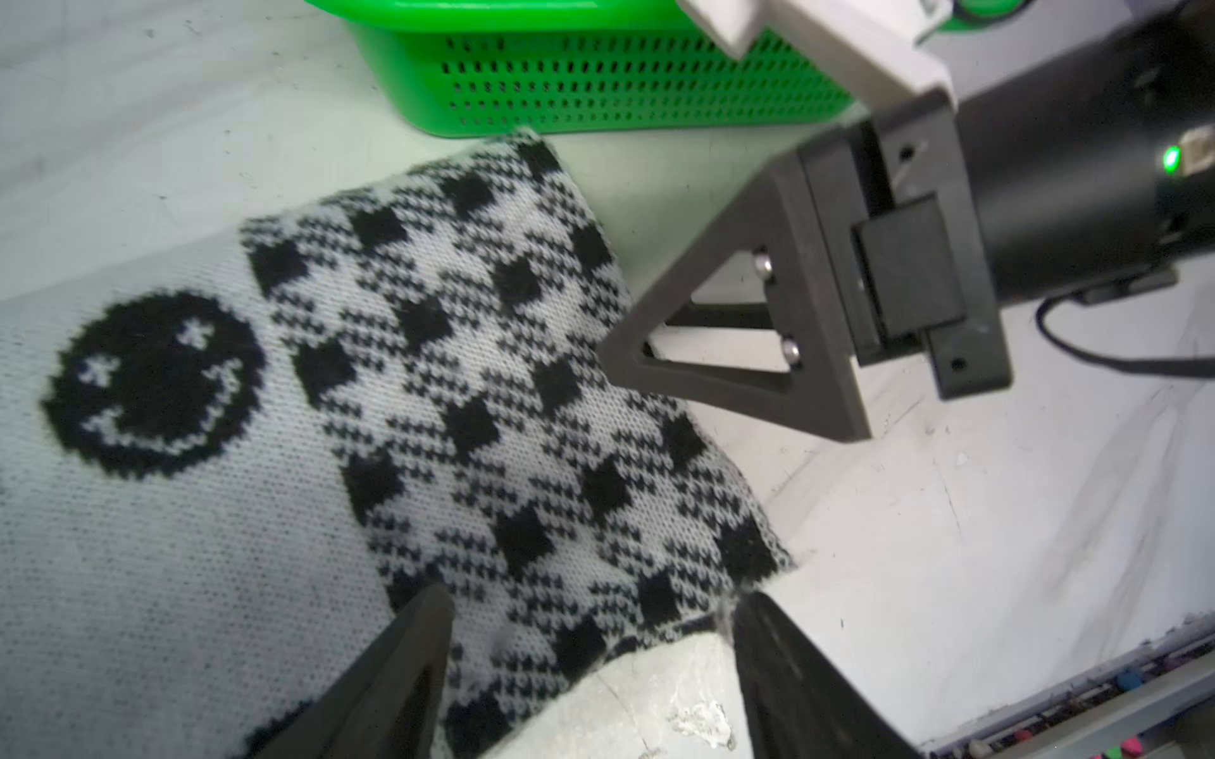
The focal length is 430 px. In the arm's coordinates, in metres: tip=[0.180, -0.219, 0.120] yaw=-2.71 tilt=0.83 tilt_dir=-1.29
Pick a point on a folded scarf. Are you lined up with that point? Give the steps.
Folded scarf: at (486, 394)
Going straight down, the gripper lands at: (572, 585)
Error right in the image ≈ -0.037 m
Error up in the image ≈ 0.066 m
Image right, in the arm's axes = (cos(yaw), sin(yaw)) = (cos(-2.71), sin(-2.71)) = (-0.908, -0.418)
Image up, in the arm's axes = (-sin(yaw), cos(yaw)) = (0.418, -0.908)
Move = error right × image right + error up × image up = -0.037 × (-0.908, -0.418) + 0.066 × (0.418, -0.908) = (0.061, -0.044) m
New position = tip + move = (0.180, -0.219) + (0.061, -0.044) = (0.241, -0.263) m
Distance to move = √(0.061² + (-0.044)²) = 0.075 m
Lined up (within 0.02 m)? 0.075 ≥ 0.02, so no
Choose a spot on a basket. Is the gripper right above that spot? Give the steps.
Basket: at (592, 86)
Going straight down, the gripper lands at: (572, 585)
Error right in the image ≈ 0.006 m
Error up in the image ≈ 0.223 m
Image right, in the arm's axes = (cos(yaw), sin(yaw)) = (cos(-2.71), sin(-2.71)) = (-0.908, -0.418)
Image up, in the arm's axes = (-sin(yaw), cos(yaw)) = (0.418, -0.908)
Move = error right × image right + error up × image up = 0.006 × (-0.908, -0.418) + 0.223 × (0.418, -0.908) = (0.088, -0.205) m
New position = tip + move = (0.180, -0.219) + (0.088, -0.205) = (0.268, -0.424) m
Distance to move = √(0.088² + (-0.205)²) = 0.223 m
Lined up (within 0.02 m)? 0.223 ≥ 0.02, so no
